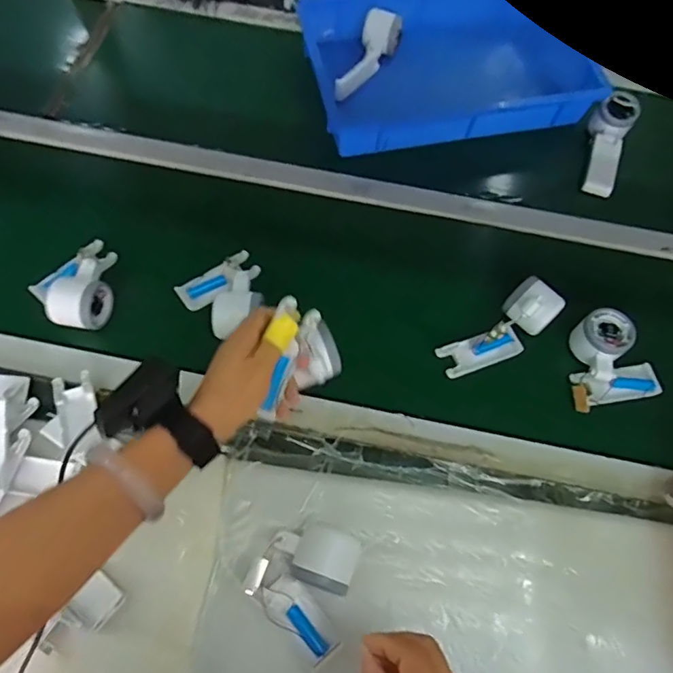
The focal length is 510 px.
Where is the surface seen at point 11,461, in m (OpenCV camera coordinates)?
(-0.336, 0.130, 0.529)

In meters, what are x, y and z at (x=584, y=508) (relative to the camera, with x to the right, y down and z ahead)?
(0.270, 0.188, 0.559)

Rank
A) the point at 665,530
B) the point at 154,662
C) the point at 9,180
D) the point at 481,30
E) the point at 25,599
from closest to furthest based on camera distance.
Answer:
the point at 25,599, the point at 154,662, the point at 665,530, the point at 9,180, the point at 481,30

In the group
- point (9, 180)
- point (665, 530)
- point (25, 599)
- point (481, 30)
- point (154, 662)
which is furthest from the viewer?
point (481, 30)

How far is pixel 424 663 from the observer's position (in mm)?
360

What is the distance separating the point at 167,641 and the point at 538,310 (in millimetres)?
536

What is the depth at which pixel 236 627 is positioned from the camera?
51.7 centimetres

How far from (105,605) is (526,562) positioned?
16.53 inches

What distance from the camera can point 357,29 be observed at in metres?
0.85

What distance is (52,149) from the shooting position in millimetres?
733

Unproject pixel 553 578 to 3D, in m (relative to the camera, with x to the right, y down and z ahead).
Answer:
(0.226, 0.252, 0.534)

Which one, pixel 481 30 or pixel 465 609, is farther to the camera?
pixel 481 30

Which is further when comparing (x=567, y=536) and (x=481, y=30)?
(x=481, y=30)

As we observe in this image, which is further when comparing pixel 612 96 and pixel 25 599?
pixel 612 96

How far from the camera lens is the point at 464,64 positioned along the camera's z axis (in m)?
0.83

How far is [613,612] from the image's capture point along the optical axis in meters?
0.52

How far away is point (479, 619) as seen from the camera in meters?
0.52

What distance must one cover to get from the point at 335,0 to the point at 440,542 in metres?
0.83

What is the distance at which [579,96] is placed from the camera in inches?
29.92

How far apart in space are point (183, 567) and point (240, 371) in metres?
0.24

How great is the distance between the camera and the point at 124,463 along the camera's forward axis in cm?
36.3

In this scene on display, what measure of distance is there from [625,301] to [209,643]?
95.6cm

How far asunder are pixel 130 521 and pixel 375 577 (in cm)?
28.4
